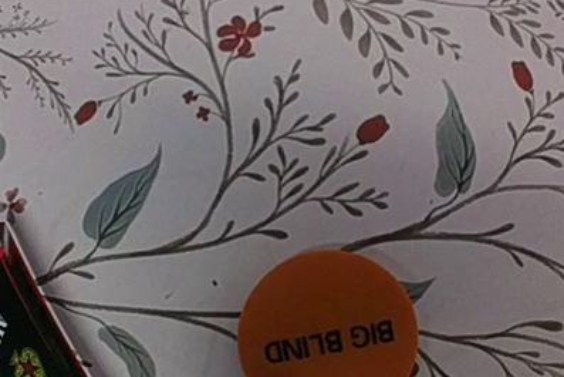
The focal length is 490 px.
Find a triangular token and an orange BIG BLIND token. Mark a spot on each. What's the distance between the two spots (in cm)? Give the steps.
Triangular token: at (13, 363), depth: about 12.9 cm
Orange BIG BLIND token: at (328, 327), depth: about 12.7 cm
Difference across the image: about 9.7 cm
Depth difference = 12.9 - 12.7 = 0.2 cm
Distance = sqrt(difference across the image^2 + depth difference^2) = sqrt(9.7^2 + 0.2^2) = 9.7 cm
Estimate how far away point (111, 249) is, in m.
0.133
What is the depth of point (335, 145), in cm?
13.1
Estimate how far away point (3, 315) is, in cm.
12.9
